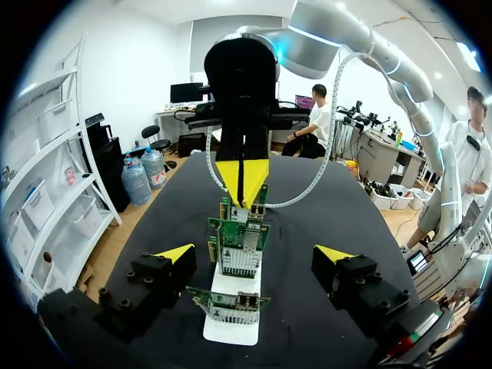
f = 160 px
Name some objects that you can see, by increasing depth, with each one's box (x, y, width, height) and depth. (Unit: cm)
green circuit board: [208, 218, 62, 33], 16.9 cm
white desk: [351, 130, 74, 58], 143.2 cm
white storage bin: [370, 189, 27, 22], 143.7 cm
black office chair: [141, 125, 36, 46], 180.6 cm
black computer monitor: [295, 95, 20, 14], 227.5 cm
black computer monitor: [170, 83, 34, 21], 231.2 cm
white desk: [155, 111, 52, 33], 269.2 cm

